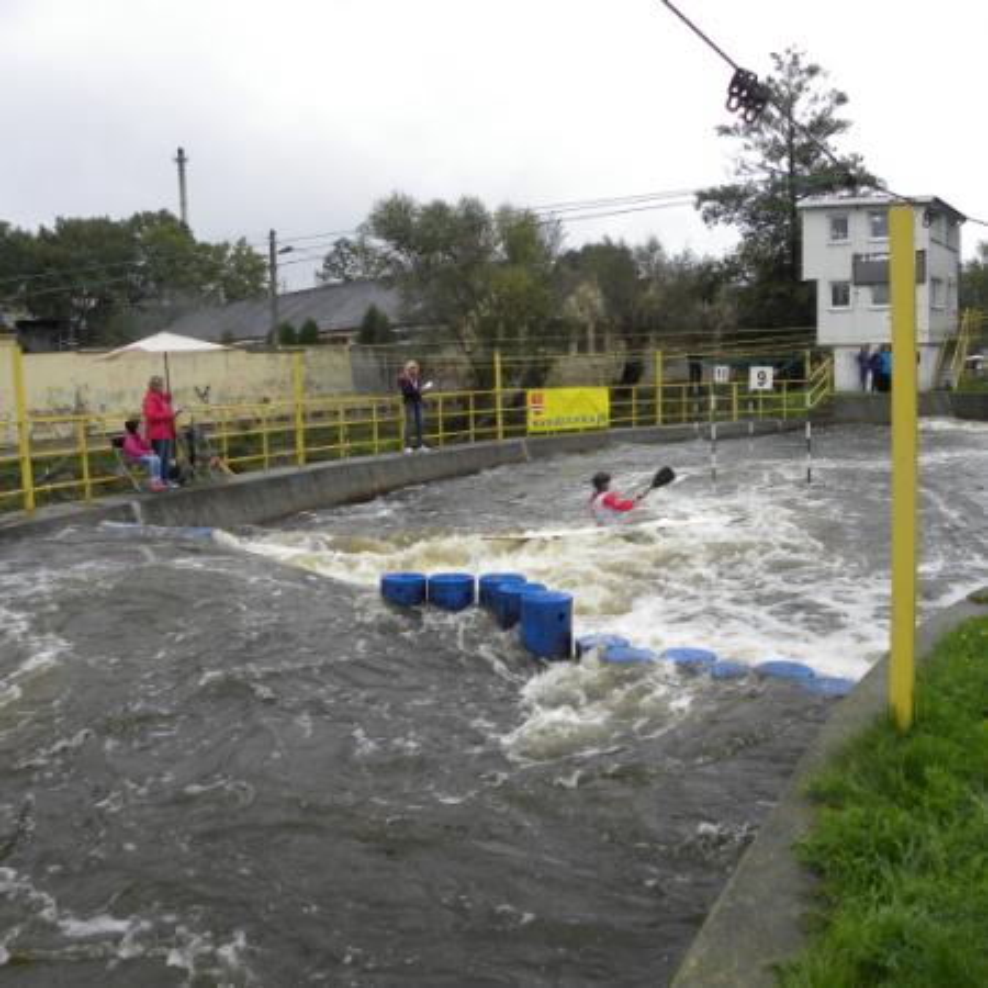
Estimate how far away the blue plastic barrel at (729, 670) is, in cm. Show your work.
Opposite edges: (710, 668), (748, 670)
Real size ≈ 27.0 cm
Apparent size = √((748 - 710)² + (670 - 668)²) = 38 px
Focal length ≈ 1060 px
Depth = focal length × real size / apparent size = 1060 × 27.0 / 38 = 753.2 cm
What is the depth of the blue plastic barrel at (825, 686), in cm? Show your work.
Opposite edges: (804, 683), (852, 689)
Real size ≈ 32.0 cm
Apparent size = √((852 - 804)² + (689 - 683)²) = 48 px
Depth = focal length × real size / apparent size = 1060 × 32.0 / 48 = 706.7 cm
